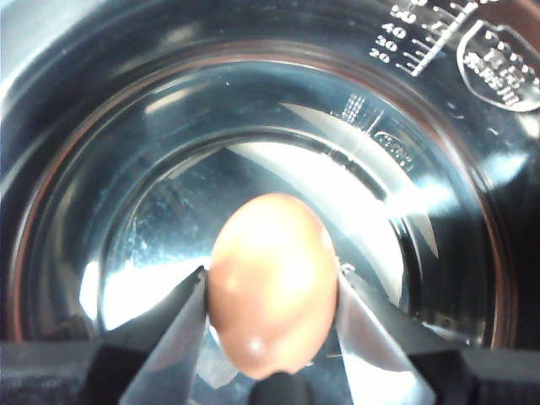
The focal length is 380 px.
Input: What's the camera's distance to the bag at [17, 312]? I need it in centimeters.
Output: I don't see the bag anywhere in the frame.
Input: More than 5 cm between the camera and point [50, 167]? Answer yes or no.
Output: yes
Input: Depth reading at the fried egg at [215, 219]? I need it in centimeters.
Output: I don't see a fried egg.
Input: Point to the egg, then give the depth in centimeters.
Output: [272, 283], 10.8 cm
